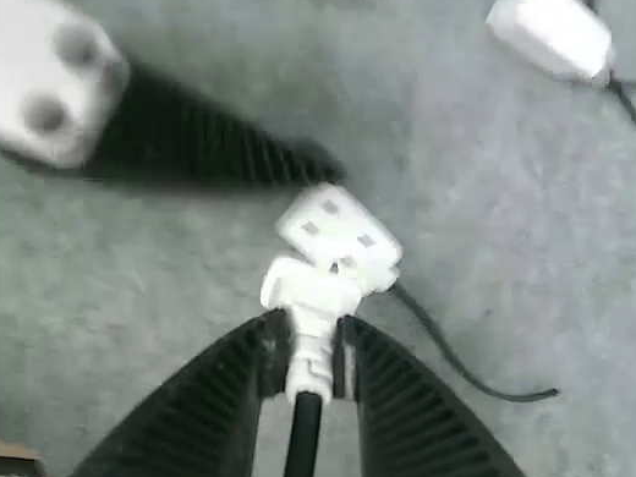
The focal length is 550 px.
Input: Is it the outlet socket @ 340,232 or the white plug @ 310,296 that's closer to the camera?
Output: The white plug.
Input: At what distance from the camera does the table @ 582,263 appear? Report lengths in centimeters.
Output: 28.3 centimeters.
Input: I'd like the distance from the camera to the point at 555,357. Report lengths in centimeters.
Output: 28.8 centimeters.
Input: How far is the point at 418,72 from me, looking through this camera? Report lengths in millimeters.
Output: 248 millimeters.
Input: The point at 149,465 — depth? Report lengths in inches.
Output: 3.2 inches.
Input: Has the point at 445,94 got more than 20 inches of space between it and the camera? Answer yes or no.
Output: No.
